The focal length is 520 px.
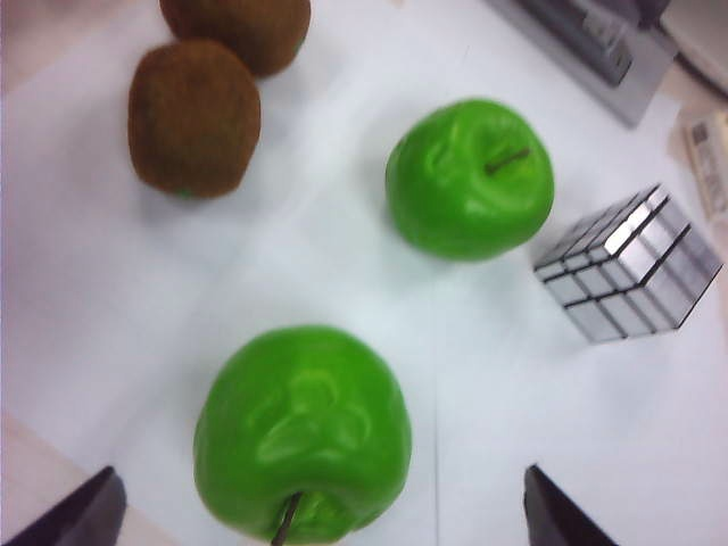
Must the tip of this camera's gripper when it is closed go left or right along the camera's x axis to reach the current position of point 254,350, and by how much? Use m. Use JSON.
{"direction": "left", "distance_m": 0.034}

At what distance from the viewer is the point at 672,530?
11.44 inches

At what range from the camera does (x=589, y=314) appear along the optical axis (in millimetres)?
291

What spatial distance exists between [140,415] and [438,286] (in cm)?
15.7

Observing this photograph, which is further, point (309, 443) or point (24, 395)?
point (24, 395)

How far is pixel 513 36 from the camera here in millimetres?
346

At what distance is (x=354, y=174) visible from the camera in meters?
0.282

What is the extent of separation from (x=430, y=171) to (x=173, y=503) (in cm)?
17.7

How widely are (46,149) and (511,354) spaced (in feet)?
0.823

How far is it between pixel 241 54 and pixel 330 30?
77mm

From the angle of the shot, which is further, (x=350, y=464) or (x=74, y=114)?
(x=74, y=114)

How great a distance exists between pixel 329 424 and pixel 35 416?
0.427 feet

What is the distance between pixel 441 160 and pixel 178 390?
153mm

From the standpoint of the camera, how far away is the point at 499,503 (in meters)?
0.262

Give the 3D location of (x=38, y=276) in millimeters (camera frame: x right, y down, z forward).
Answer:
(-141, 2, 221)

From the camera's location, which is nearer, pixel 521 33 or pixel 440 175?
pixel 440 175

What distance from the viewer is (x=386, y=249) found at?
0.277 m

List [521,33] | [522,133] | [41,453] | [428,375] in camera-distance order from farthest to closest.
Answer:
[521,33]
[428,375]
[522,133]
[41,453]

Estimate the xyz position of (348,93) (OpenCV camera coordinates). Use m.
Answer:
(-0.012, -0.101, 0.294)

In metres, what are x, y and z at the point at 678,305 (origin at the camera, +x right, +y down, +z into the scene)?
(0.152, 0.017, 0.256)

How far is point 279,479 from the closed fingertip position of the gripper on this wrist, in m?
0.072

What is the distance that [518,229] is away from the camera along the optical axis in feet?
0.764

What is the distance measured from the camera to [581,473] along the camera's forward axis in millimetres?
281

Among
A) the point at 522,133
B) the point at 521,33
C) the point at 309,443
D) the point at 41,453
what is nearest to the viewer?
the point at 309,443

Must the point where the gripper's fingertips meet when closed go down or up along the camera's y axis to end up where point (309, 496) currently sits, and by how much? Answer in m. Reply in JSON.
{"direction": "down", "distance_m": 0.037}

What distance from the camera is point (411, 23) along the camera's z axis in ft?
1.053

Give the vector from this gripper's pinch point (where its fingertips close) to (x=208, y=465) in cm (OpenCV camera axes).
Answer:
(-4.3, 2.5, 7.1)
